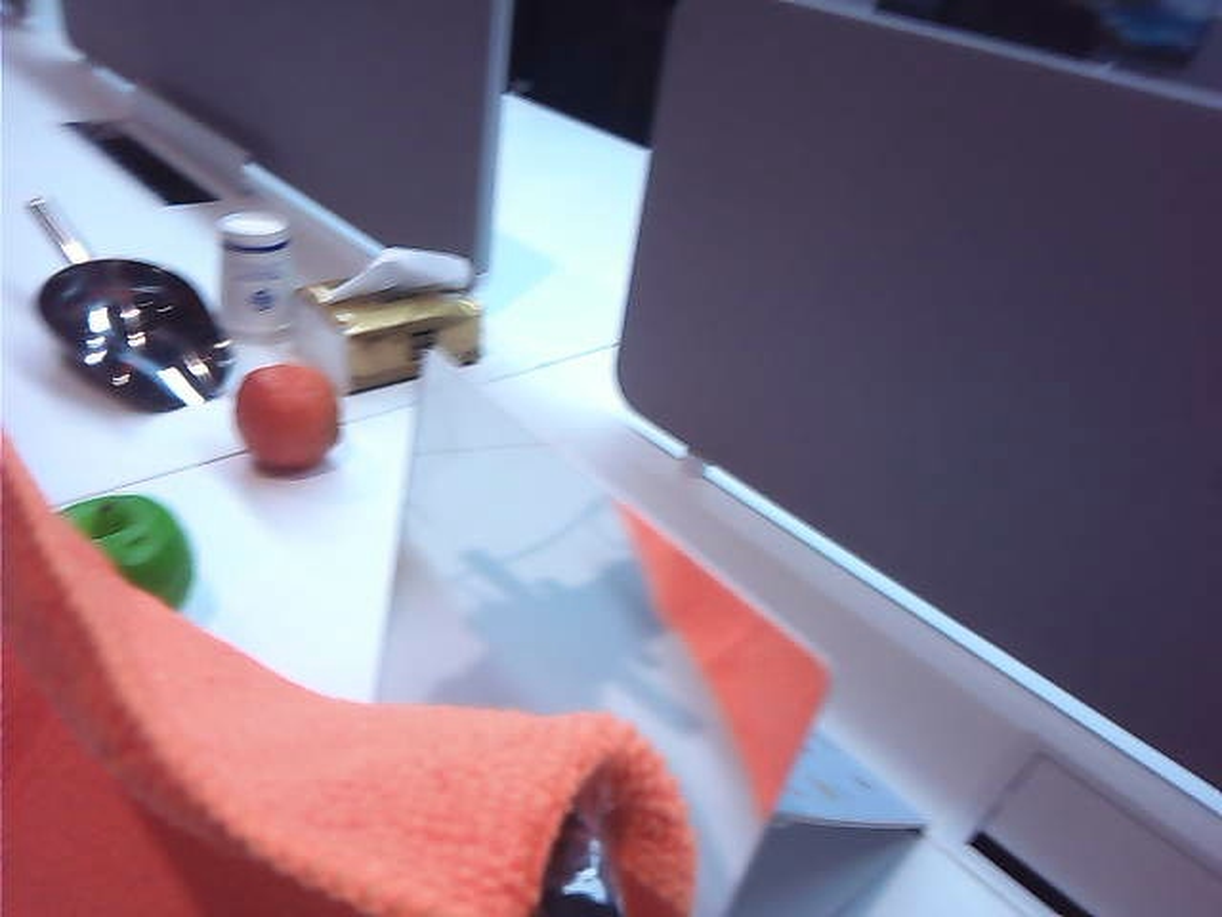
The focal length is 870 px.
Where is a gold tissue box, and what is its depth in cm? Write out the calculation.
Location: (367, 342)
Endpoints: (295, 331), (479, 353)
Size in the image = sqrt((479 - 295)^2 + (353 - 331)^2) = 185 px
Physical size ≈ 15.9 cm
Distance from the camera = focal length * physical size / size in the image = 870 * 15.9 / 185 = 74.8 cm
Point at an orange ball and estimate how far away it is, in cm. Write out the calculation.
Location: (287, 400)
Endpoints: (287, 363), (287, 470)
Size in the image = 470 - 363 = 107 px
Physical size ≈ 7.5 cm
Distance from the camera = focal length * physical size / size in the image = 870 * 7.5 / 107 = 61.0 cm
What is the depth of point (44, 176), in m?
1.041
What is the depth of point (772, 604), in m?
0.586
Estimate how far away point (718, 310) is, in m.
0.632
